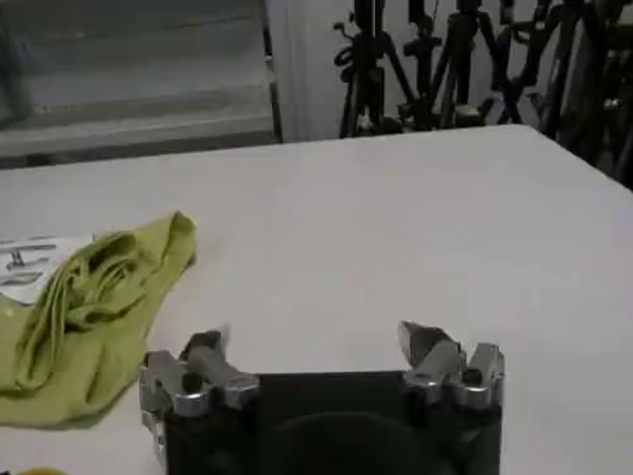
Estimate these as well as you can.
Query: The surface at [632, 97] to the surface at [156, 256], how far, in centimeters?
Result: Roughly 123.6 centimeters.
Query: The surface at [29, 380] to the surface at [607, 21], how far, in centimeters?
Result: Roughly 129.6 centimeters.
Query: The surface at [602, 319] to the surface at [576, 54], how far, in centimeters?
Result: Roughly 111.8 centimeters.
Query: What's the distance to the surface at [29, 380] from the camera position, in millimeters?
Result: Roughly 261 millimeters.
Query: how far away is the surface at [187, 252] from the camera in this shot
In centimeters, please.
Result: Roughly 38.6 centimeters.
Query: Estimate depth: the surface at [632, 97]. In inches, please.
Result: Roughly 42.9 inches.
